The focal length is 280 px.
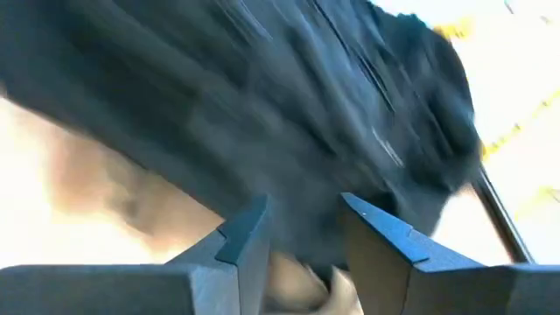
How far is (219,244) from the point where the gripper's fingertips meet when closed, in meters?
0.050

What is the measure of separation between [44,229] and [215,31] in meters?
0.208

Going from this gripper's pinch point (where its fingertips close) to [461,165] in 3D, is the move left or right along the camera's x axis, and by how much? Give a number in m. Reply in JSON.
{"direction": "right", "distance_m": 0.213}

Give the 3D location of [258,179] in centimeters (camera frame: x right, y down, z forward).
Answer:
(-1.8, 1.8, 23.5)

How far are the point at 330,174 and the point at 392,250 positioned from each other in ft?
0.668

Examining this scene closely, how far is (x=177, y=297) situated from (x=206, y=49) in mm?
213

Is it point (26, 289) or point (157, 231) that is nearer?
point (26, 289)

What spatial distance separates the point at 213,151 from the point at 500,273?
19.8 centimetres

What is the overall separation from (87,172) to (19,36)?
0.395 feet

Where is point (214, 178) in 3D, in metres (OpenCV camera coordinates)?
(-0.051, 0.016, 0.222)

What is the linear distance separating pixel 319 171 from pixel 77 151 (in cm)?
22.8

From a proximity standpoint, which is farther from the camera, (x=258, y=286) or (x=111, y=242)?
(x=111, y=242)

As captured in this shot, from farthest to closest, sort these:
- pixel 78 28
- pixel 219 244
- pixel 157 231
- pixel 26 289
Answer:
1. pixel 157 231
2. pixel 78 28
3. pixel 219 244
4. pixel 26 289

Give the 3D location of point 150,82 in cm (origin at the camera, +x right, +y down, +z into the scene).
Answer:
(-9.2, -5.4, 20.1)

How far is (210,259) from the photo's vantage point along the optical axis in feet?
0.194

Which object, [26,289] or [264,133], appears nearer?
[26,289]

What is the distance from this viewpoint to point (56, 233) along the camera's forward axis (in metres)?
0.225

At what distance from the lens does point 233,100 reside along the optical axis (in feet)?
0.742

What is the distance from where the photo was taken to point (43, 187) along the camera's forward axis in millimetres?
237

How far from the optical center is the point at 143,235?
0.249m

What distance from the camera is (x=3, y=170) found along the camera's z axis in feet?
0.764

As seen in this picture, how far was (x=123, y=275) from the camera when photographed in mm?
34

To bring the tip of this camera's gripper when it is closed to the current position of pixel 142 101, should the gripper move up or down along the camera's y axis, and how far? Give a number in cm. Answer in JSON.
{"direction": "up", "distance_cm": 6.0}

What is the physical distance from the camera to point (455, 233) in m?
0.398

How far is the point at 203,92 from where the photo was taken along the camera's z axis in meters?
0.213

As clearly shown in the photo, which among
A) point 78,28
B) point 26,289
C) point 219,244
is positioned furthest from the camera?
point 78,28

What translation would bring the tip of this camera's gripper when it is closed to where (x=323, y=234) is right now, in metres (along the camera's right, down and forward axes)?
(0.029, 0.053, 0.154)
